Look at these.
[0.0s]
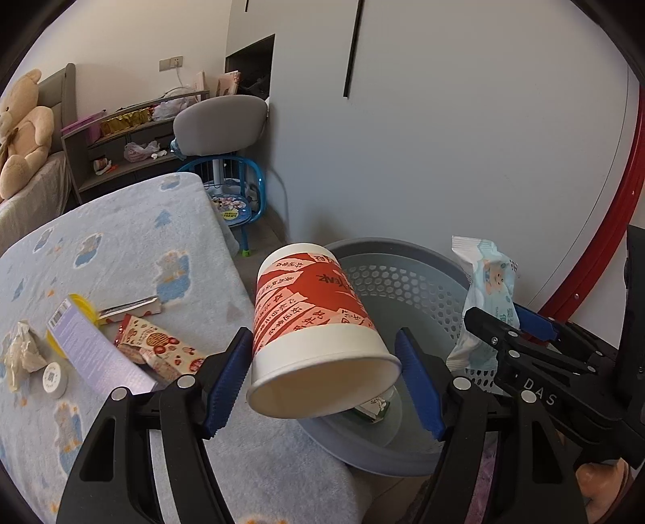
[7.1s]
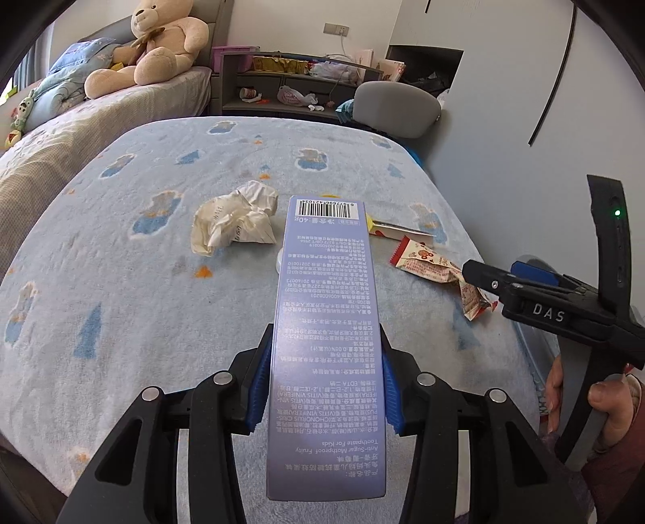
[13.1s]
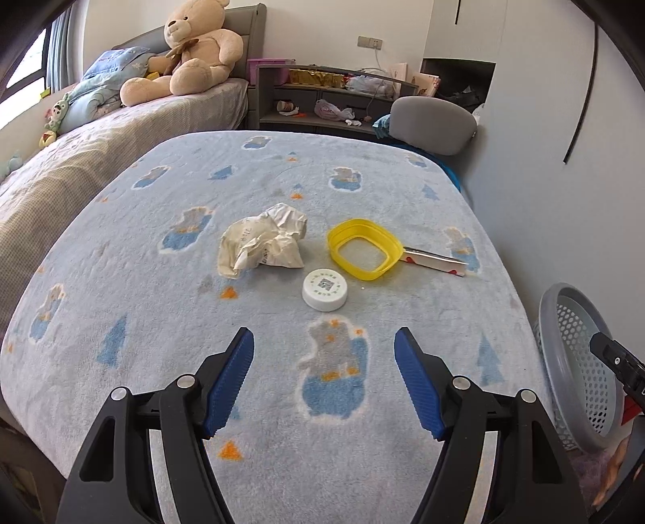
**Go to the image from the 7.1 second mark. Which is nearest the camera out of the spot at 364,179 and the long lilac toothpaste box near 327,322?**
long lilac toothpaste box near 327,322

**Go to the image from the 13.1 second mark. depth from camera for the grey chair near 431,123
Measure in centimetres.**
71.9

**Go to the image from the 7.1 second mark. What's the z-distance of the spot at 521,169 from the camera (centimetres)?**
46.4

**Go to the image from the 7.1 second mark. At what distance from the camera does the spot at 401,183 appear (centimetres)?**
37.4

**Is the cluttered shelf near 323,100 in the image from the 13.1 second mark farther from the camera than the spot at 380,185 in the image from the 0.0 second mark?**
Yep.

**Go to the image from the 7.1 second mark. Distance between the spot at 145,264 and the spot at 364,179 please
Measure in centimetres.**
31.3

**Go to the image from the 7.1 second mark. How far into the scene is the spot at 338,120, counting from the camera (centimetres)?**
106.6

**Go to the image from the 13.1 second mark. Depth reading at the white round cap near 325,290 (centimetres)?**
20.8

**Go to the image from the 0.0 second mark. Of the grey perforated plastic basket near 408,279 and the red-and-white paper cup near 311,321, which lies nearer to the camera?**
red-and-white paper cup

